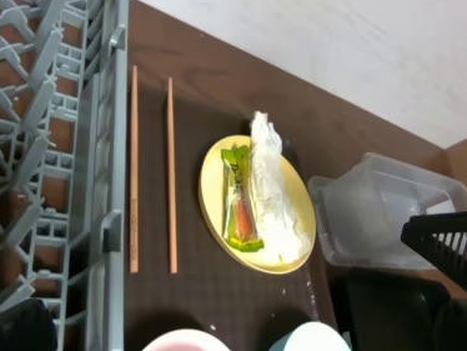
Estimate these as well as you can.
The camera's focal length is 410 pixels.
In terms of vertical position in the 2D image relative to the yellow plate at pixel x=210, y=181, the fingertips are further down.
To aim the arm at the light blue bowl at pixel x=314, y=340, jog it 8 cm to the right and 29 cm down.
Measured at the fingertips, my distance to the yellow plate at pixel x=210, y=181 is 39 cm.
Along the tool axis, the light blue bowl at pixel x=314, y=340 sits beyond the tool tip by 26 cm.
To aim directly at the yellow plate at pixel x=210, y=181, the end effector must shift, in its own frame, down.
